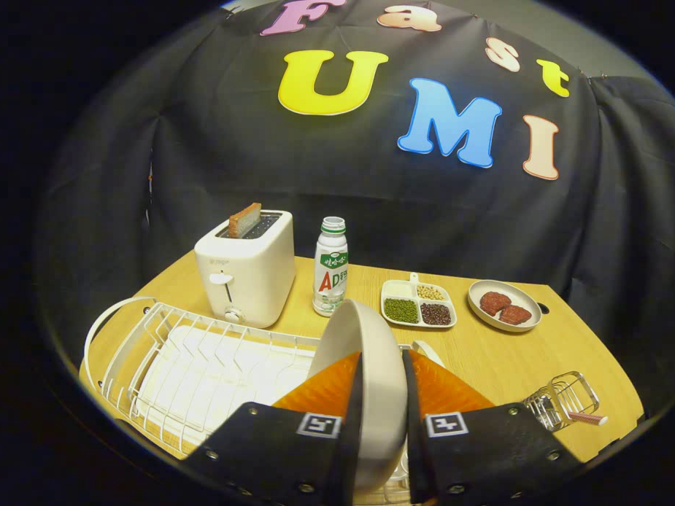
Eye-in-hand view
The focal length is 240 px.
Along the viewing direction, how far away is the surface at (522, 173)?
0.619 m

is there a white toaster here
yes

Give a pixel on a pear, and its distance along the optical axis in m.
The camera can't see the pear from here.

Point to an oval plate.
(490, 319)

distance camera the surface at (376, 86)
0.555 m

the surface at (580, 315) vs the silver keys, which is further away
I can't find the silver keys in this picture.

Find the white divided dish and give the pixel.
(417, 302)

